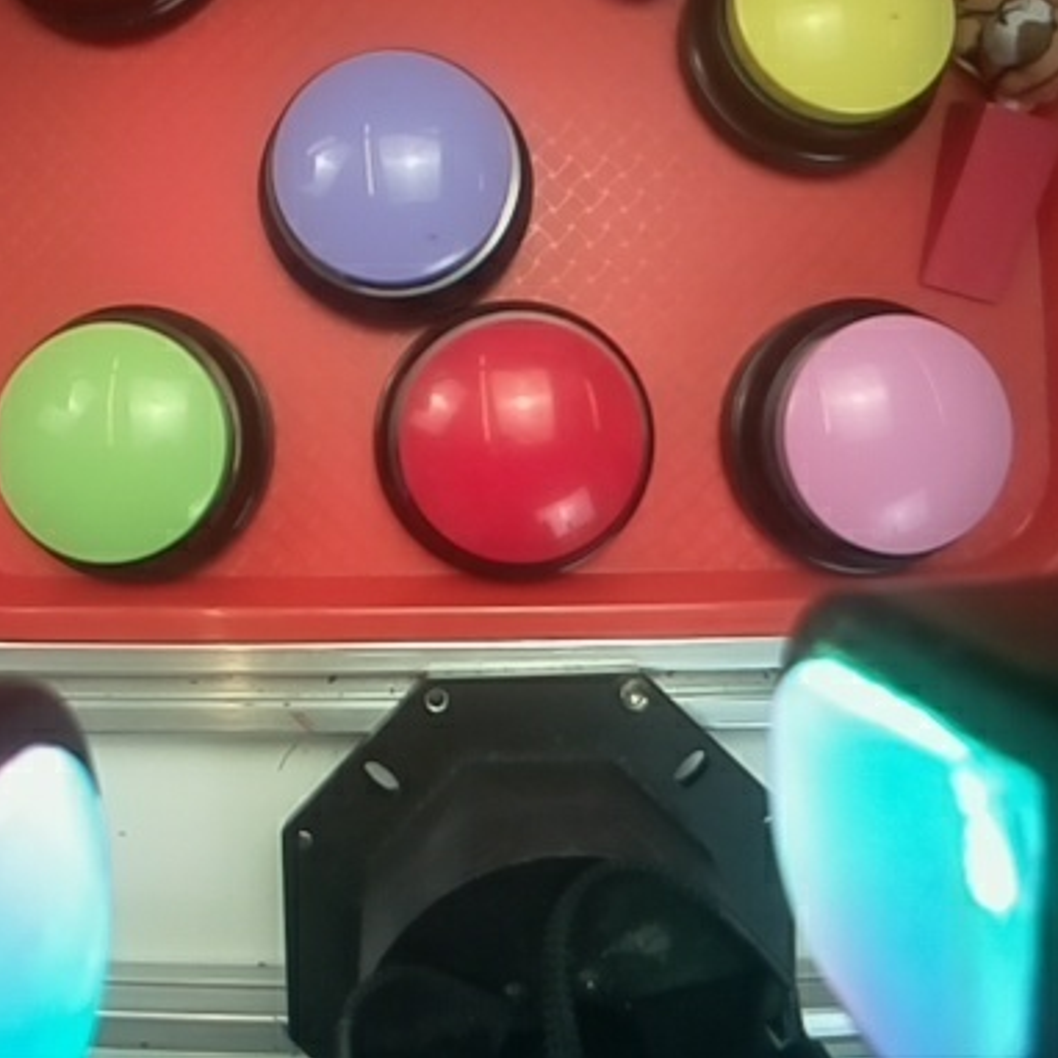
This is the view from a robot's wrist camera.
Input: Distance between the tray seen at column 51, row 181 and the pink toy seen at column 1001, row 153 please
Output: It comes to 318 mm.
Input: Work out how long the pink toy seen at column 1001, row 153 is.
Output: Roughly 62 mm.
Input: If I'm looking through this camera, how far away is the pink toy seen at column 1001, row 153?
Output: Somewhere near 293 mm.
